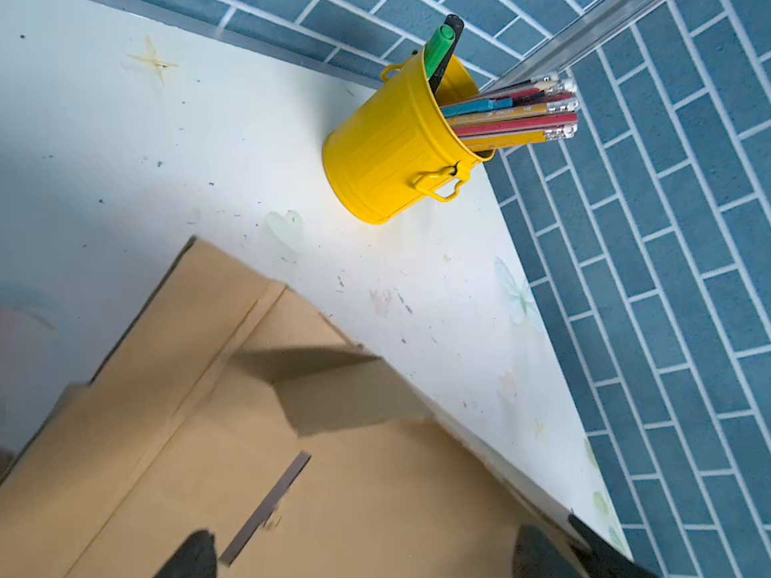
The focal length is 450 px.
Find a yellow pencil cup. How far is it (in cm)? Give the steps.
Position in the image: (394, 154)
Endpoints: (349, 210), (470, 77)
Size in the image = sqrt((470 - 349)^2 + (210 - 77)^2) = 180 px
Physical size ≈ 15.0 cm
Depth = focal length * physical size / size in the image = 450 * 15.0 / 180 = 37.5 cm
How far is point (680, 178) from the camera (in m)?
0.556
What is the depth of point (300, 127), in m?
0.394
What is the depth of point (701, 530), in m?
0.578
